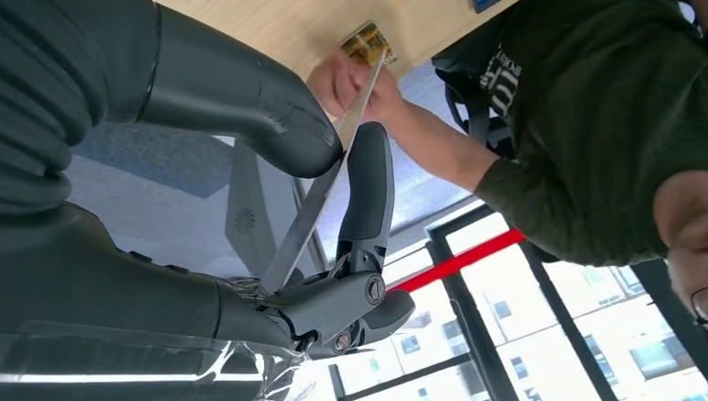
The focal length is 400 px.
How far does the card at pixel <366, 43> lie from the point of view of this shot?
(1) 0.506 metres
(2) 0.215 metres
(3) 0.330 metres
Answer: (1) 0.506 metres
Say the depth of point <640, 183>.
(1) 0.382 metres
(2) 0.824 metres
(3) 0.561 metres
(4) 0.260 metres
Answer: (3) 0.561 metres
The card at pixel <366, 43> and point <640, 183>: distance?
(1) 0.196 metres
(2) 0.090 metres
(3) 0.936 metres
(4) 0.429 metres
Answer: (4) 0.429 metres
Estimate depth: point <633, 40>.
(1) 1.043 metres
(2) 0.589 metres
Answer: (2) 0.589 metres
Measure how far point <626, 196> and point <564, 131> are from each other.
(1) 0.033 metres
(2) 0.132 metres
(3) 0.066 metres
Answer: (2) 0.132 metres
